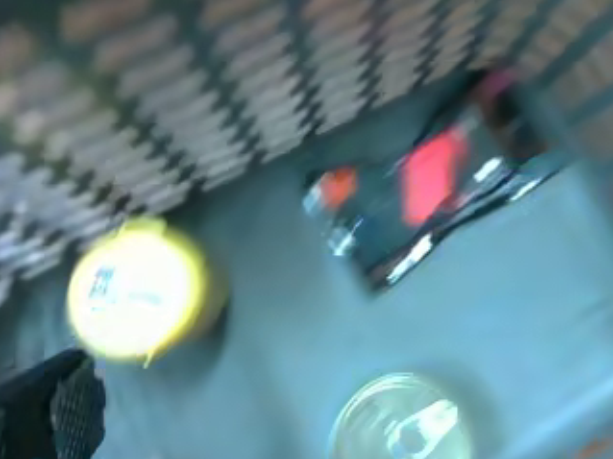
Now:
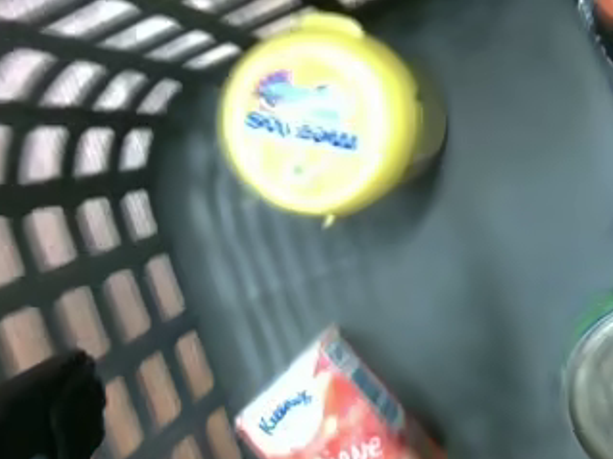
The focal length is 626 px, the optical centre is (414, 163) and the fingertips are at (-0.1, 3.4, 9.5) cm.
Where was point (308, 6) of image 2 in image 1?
[122, 214]
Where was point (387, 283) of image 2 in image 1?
[197, 415]
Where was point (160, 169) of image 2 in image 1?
out of view
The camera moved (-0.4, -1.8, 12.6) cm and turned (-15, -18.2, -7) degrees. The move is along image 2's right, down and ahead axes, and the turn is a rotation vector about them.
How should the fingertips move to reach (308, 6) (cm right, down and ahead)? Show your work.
Match in image 1: (122, 214)
Lens distortion: small, but the parallax is too slight for a reliable depth
Estimated depth ≈ 23.1 cm
Right of the camera = (x - centre x) · depth / focal length = (308 - 414) · 23.1 / 626 = -3.9 cm
Down from the camera = (y - centre y) · depth / focal length = (6 - 163) · 23.1 / 626 = -5.8 cm
From the fingertips = (right, down, depth) - fingertips = (-3.9, -5.8, 23.1) - (-0.1, 3.4, 9.5) = (-3.8, -9.2, 13.6) cm
Is that point where the fingertips would close? no
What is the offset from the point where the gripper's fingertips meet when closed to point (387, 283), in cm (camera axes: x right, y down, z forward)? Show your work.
Match in image 1: (197, 415)
Lens distortion: small
With the camera's turn undone = (197, 415) rotated by (15, 18.2, 7) degrees = (395, 216)
Shift in y = 216 - 283 = -67 px
Pixels from centre = 216 - 163 = 53 px
Depth = (focal length · move down - pixels from centre · move ahead) / shift = (626 · (-1.8) - 53 · 12.6) / (-67) = (-1126.8 - 667.8) / (-67) = -1794.6 / (-67) = 26.8 cm
Right of the camera = (x - centre x) · depth / focal length = (387 - 414) · 26.8 / 626 = -1.2 cm
Down from the camera = (y - centre y) · depth / focal length = (283 - 163) · 26.8 / 626 = 5.1 cm
From the fingertips = (right, down, depth) - fingertips = (-1.2, 5.1, 26.8) - (-0.1, 3.4, 9.5) = (-1.1, 1.7, 17.3) cm
Is that point where the fingertips would close? no
